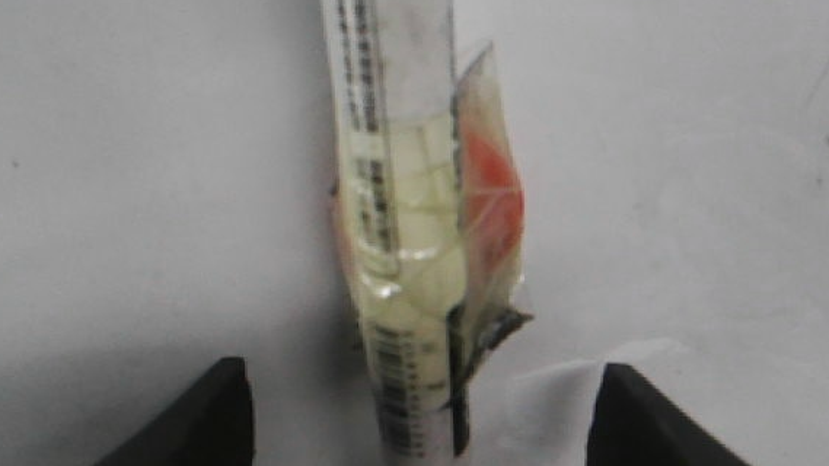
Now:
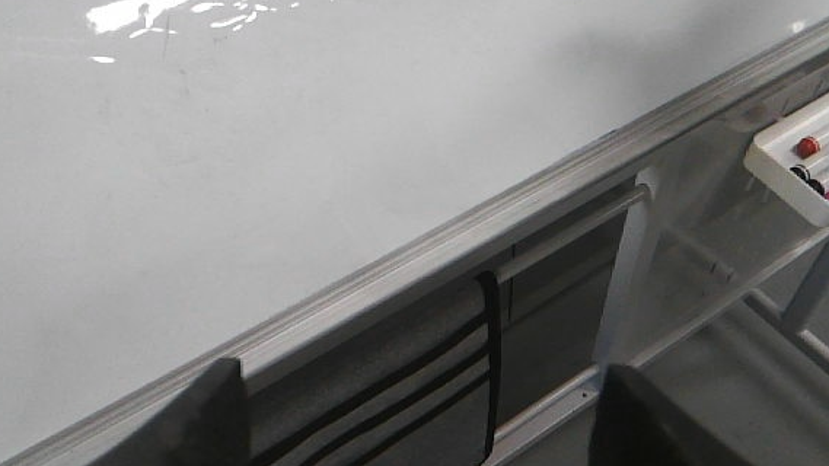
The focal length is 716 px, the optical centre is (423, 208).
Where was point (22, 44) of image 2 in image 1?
[543, 54]
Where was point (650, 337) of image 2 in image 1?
out of view
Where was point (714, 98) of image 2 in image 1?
out of view
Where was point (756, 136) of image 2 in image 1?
out of view
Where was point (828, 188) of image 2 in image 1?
out of view
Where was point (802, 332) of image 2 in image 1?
out of view
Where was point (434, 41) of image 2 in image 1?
out of view
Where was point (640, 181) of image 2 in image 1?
out of view
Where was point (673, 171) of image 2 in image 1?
out of view
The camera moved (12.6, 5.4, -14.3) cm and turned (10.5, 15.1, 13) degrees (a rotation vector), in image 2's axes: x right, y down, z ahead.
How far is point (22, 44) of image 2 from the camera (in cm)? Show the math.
Match in image 1: (543, 54)
Lens distortion: small
With the camera's turn undone = (543, 54) rotated by (-10.5, -15.1, -13) degrees = (331, 186)
Disparity in x = 331 - 22 = 309 px
Pixels from centre = 331 - 423 = -92 px
Depth = (focal length * move right - pixels from centre * move ahead) / disparity = (716 * 12.6 - (-92) * (-14.3)) / 309 = (9021.6 - 1315.6) / 309 = 7706 / 309 = 24.9 cm
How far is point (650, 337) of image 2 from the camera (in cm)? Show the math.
Match in image 1: out of view, so can't triangulate
Depth by eye: about 71.9 cm
